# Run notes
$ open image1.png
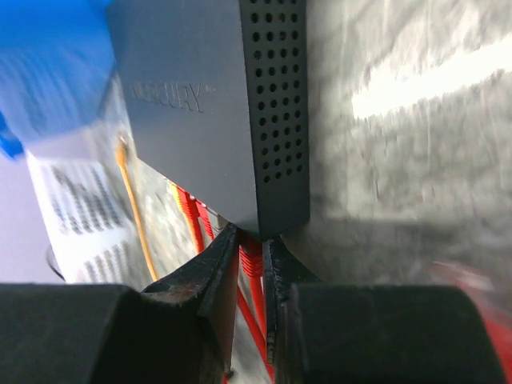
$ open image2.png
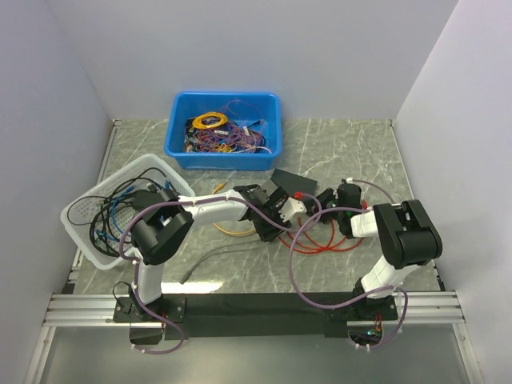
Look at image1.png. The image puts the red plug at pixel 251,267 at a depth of 139 mm.
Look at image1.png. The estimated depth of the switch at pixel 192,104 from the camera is 127 mm.
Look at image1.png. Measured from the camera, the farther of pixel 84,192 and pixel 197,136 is pixel 84,192.
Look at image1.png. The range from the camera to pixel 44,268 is 713 mm.
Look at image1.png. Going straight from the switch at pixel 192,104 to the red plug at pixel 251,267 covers 73 mm.
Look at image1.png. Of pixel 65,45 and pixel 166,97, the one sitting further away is pixel 65,45.
